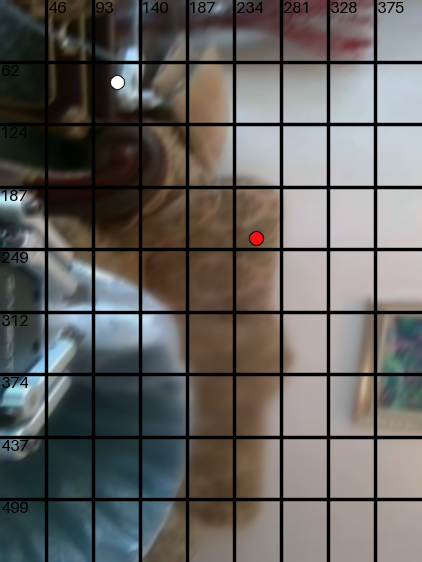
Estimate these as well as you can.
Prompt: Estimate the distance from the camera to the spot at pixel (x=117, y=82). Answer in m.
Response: Around 1.21 m.

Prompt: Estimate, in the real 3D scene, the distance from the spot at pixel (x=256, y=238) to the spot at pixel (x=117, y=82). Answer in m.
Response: About 0.84 m, straight-line.

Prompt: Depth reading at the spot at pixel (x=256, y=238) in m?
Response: Maybe 1.76 m.

